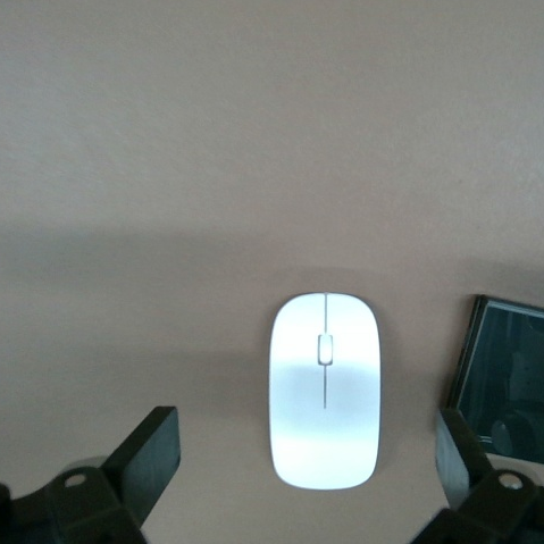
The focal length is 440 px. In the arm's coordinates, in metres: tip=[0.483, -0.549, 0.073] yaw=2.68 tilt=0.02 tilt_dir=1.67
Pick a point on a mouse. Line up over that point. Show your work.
Mouse: at (324, 344)
Going straight down, the gripper lands at: (314, 389)
Offset right in the picture ≈ 0.005 m
Offset up in the picture ≈ 0.023 m
Picture right, in the arm's axes = (cos(yaw), sin(yaw)) = (cos(2.68), sin(2.68)) = (-0.895, 0.445)
Picture up, in the arm's axes = (-sin(yaw), cos(yaw)) = (-0.445, -0.895)
Move = offset right × picture right + offset up × picture up = 0.005 × (-0.895, 0.445) + 0.023 × (-0.445, -0.895) = (-0.015, -0.018) m
New position = tip + move = (0.483, -0.549) + (-0.015, -0.018) = (0.468, -0.567) m
Length of the move = √((-0.015)² + (-0.018)²) = 0.023 m
Lined up before moving (within 0.02 m)? 0.023 ≥ 0.02, so no
